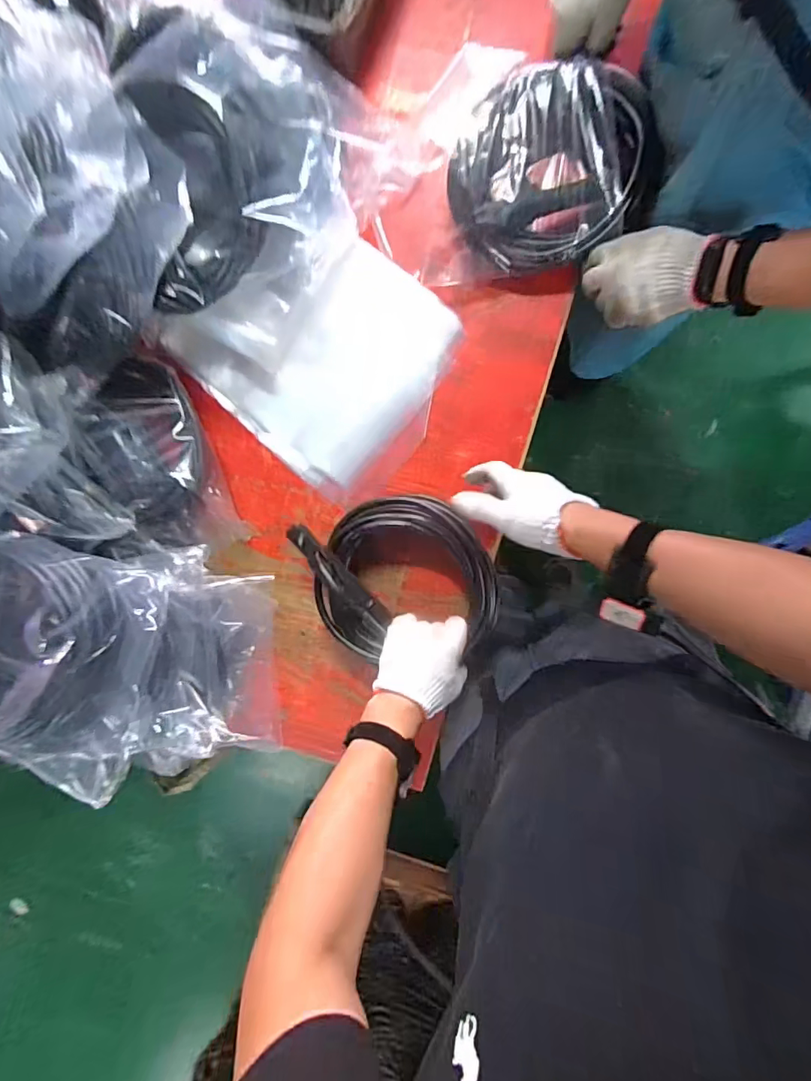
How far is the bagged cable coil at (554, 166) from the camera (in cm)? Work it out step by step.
Edges: (554, 60), (554, 268)
Actual size ≈ 24.7 cm
Apparent size = 268 - 60 = 208 px
Focal length ≈ 490 px
Distance from the camera = focal length · actual size / apparent size = 490 · 24.7 / 208 = 58.2 cm
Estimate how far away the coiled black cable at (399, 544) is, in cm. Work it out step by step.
Edges: (313, 578), (497, 578)
Actual size ≈ 23.5 cm
Apparent size = 497 - 313 = 184 px
Distance from the camera = focal length · actual size / apparent size = 490 · 23.5 / 184 = 62.6 cm
